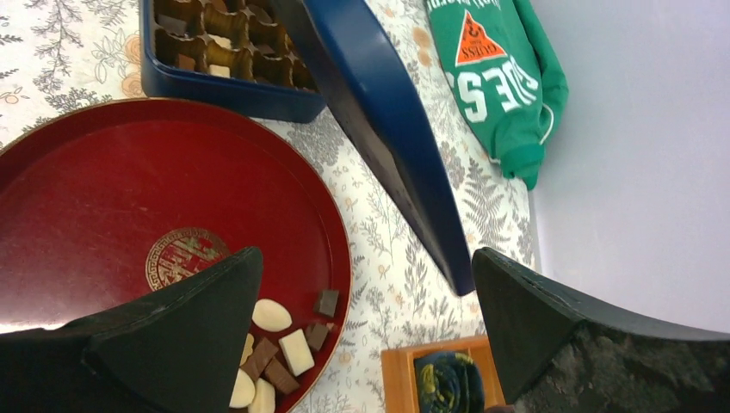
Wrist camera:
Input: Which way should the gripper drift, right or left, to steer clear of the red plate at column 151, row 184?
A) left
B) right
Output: B)
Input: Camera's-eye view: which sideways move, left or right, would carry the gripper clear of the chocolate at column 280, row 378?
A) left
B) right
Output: B)
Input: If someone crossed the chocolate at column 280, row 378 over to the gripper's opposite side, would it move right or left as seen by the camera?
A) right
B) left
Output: A)
